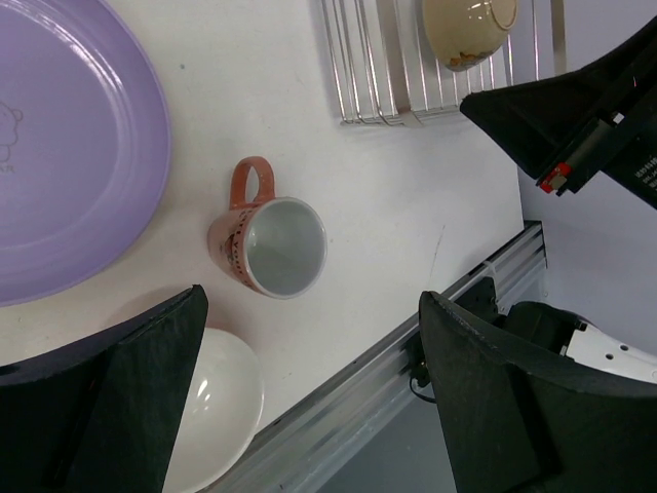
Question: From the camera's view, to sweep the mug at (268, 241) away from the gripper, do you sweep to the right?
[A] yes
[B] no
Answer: [B] no

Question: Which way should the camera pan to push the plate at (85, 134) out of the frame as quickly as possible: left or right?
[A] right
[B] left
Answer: [A] right

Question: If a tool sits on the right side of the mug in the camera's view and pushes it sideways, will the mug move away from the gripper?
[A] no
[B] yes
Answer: [B] yes

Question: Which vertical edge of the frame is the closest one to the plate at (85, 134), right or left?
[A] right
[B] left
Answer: [B] left

